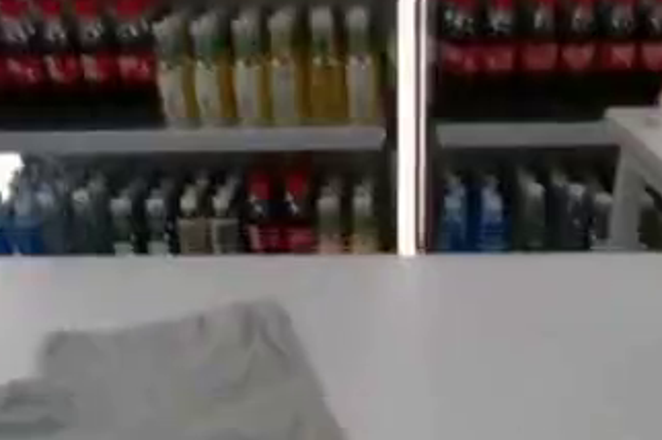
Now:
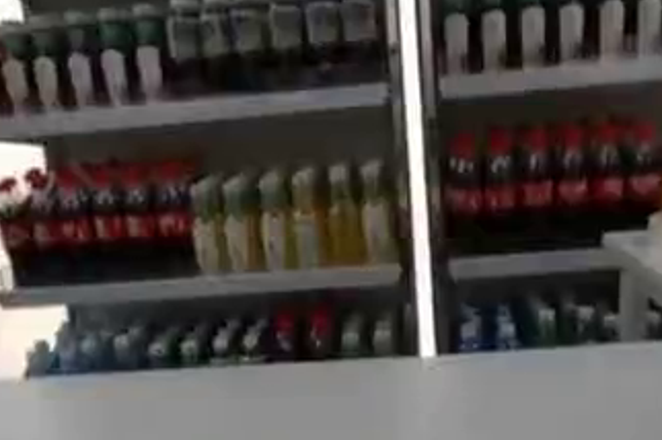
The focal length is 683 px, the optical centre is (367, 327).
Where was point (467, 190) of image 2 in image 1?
[463, 47]
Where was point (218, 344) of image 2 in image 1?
[186, 204]
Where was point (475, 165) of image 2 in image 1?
[474, 19]
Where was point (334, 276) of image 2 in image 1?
[312, 136]
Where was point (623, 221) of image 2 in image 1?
[630, 93]
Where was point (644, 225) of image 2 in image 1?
[653, 102]
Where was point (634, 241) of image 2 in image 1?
[640, 121]
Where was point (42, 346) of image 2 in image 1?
out of view
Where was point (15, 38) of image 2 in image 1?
out of view
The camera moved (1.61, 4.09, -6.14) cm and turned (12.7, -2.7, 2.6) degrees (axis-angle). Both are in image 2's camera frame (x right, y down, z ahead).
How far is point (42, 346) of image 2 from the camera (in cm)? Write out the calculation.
Match in image 1: out of view, so can't triangulate
Depth by eye ≈ 159.0 cm
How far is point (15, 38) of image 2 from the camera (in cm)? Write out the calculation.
Match in image 1: out of view, so can't triangulate
Depth by eye ≈ 139.5 cm
